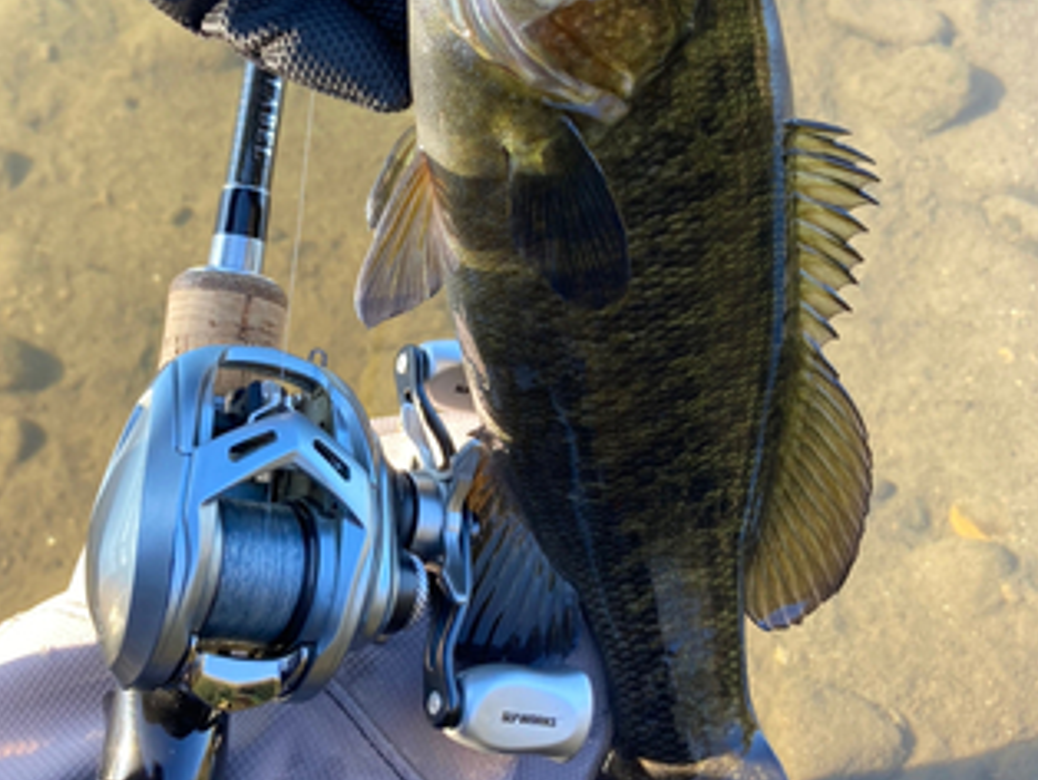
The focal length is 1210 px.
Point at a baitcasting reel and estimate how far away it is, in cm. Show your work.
Position in the image: (299, 543)
Edge pixels: (120, 451), (590, 695)
Size in the image = √((590 - 120)² + (695 - 451)²) = 530 px
Real size ≈ 9.6 cm
Depth = focal length × real size / size in the image = 1210 × 9.6 / 530 = 21.9 cm
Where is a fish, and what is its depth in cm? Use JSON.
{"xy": [636, 305], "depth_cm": 27.0}
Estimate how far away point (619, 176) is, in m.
0.260
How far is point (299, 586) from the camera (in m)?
0.215
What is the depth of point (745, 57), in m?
0.256
